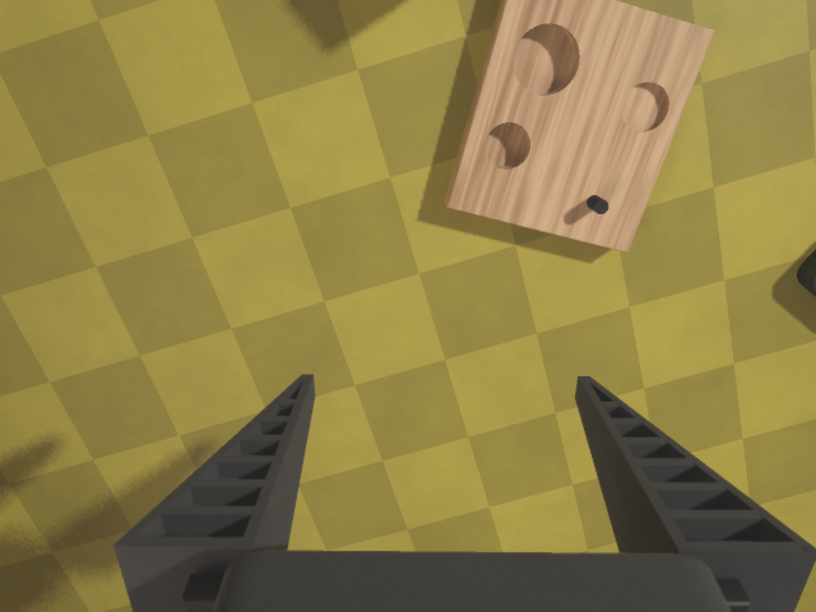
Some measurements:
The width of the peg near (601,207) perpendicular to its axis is 0.007 meters.
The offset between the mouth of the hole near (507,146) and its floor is 0.010 meters.
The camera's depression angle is 69 deg.
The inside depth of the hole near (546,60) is 0.010 meters.
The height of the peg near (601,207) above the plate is 0.012 meters.
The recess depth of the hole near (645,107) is 0.004 meters.
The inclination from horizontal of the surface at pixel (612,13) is 0 deg.
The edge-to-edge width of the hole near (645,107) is 0.022 meters.
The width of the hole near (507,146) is 0.022 meters.
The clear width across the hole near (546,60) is 0.030 meters.
